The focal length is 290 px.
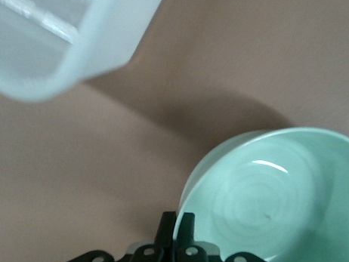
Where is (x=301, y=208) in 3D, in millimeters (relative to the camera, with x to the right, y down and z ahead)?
(84, 52, 188)

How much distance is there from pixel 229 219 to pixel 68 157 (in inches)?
4.43

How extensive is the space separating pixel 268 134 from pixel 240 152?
0.145ft

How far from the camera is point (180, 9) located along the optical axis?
170 mm

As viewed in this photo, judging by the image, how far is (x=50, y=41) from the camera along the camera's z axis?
0.582ft

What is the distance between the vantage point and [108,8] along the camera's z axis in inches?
6.78

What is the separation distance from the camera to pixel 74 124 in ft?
0.614

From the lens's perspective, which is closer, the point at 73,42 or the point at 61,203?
the point at 73,42

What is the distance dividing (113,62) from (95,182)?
0.254 ft

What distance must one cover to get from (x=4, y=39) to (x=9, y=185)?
3.63 inches

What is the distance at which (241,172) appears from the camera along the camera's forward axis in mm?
186

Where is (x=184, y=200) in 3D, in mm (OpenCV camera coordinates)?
(5, 34, 143)

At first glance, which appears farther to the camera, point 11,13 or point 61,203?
point 61,203

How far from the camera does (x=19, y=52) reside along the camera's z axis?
0.589ft

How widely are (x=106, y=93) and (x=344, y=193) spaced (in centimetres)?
15.7

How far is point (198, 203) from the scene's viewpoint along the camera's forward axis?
18.5cm

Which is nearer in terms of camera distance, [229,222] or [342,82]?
[342,82]

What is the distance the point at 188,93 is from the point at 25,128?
10.5 centimetres

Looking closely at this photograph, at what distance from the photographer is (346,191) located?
169 mm

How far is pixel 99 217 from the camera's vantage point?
0.650 feet

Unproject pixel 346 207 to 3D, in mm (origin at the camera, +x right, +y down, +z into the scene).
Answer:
(104, 46, 169)
